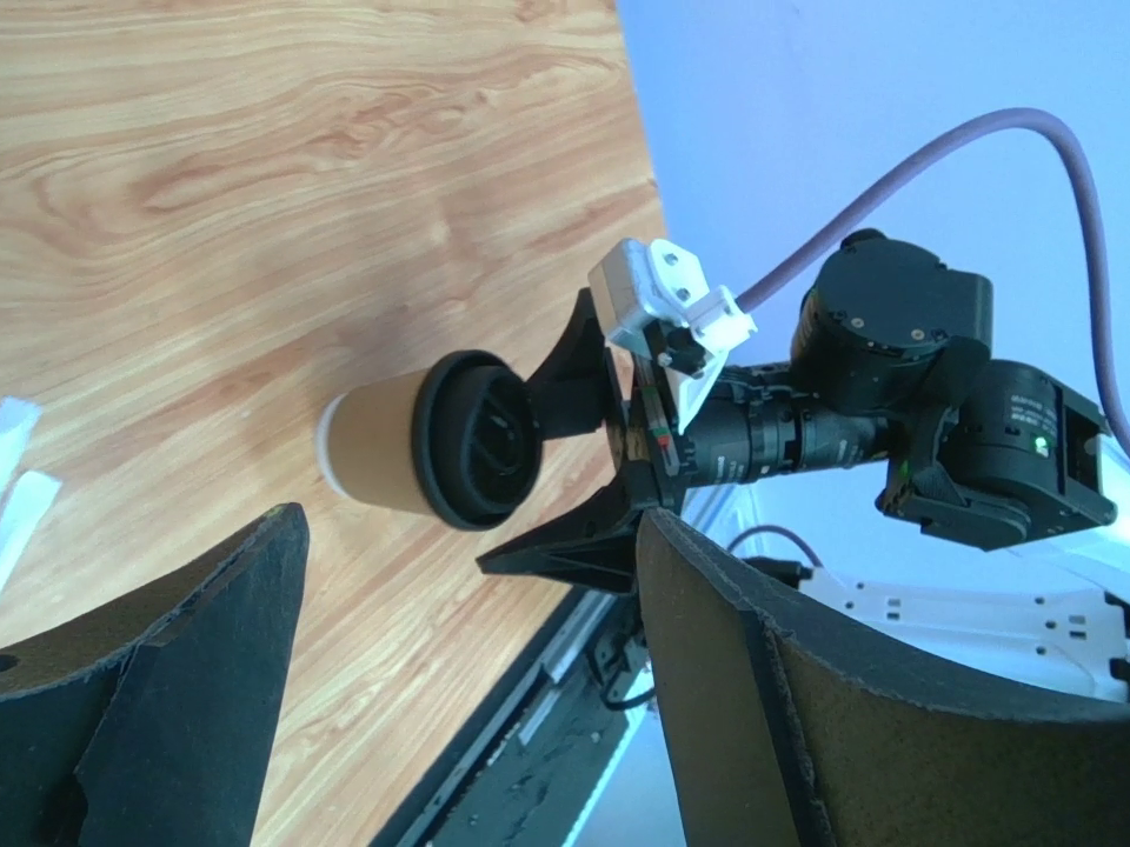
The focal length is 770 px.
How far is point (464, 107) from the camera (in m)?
0.525
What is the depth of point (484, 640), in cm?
52.3
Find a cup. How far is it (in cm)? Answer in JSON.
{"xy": [425, 439], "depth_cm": 35.1}
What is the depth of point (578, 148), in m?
0.648
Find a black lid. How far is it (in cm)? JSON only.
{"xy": [478, 442], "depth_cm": 36.5}
